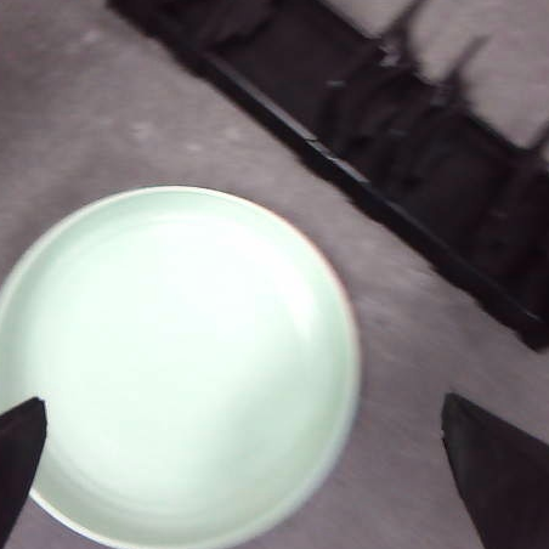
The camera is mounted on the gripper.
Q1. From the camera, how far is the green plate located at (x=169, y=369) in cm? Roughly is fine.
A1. around 33 cm

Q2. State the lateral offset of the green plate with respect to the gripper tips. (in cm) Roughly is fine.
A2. left 5 cm

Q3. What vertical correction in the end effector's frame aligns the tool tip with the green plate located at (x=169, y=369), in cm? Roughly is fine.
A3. down 10 cm

